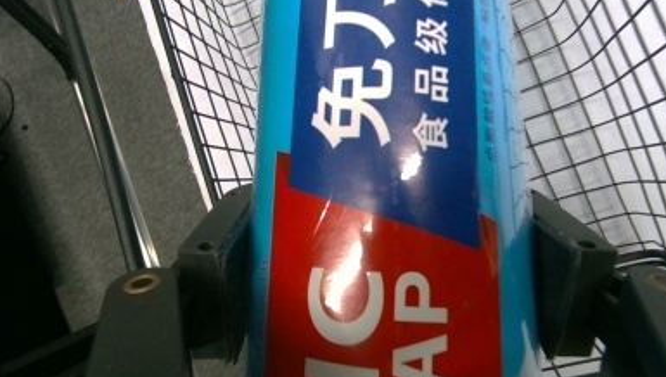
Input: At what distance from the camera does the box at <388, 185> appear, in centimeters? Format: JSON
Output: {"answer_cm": 6.2}
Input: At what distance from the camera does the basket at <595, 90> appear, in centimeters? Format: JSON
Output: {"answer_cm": 15.9}
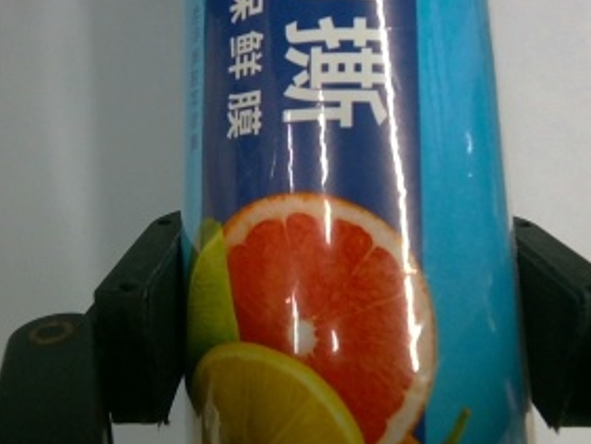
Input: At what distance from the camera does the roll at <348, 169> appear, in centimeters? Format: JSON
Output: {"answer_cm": 6.5}
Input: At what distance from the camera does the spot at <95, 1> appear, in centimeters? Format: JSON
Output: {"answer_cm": 18.2}
